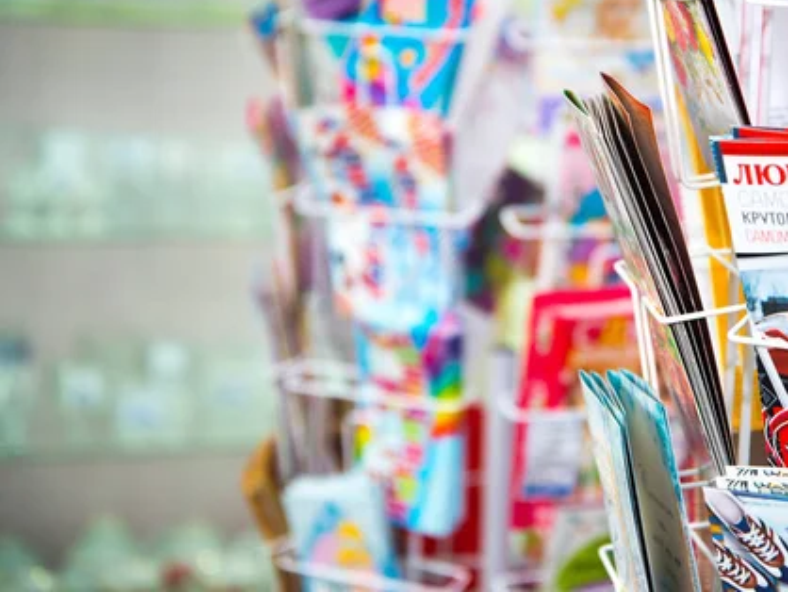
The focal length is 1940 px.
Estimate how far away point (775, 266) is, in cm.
77.1
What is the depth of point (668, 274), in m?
0.816
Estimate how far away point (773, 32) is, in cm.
83.3
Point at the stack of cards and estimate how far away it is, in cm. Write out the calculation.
Pixel: (655, 251)
Edges: (606, 78), (722, 466)
Span in the image = sqrt((722 - 606)^2 + (466 - 78)^2) = 405 px
Physical span: about 17.1 cm
Depth = focal length * physical span / span in the image = 1940 * 17.1 / 405 = 81.9 cm
